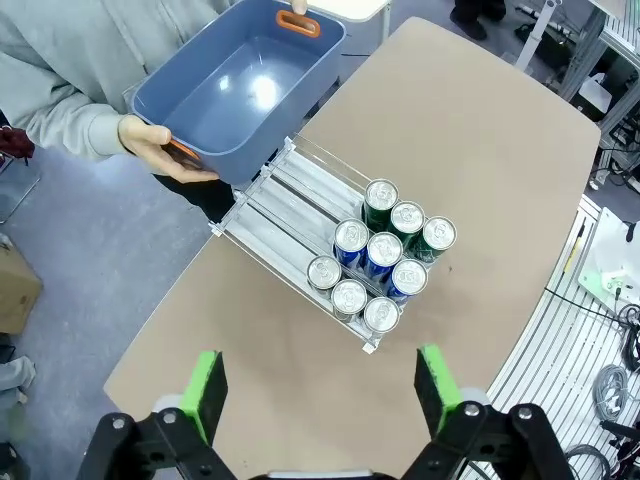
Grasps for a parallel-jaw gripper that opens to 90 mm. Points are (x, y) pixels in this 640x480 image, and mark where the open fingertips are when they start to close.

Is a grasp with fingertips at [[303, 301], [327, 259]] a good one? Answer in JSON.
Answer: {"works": false, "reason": "off_balance"}

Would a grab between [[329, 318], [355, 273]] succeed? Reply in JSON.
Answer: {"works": true}

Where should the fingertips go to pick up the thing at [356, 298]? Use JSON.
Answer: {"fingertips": [[326, 311], [368, 283]]}

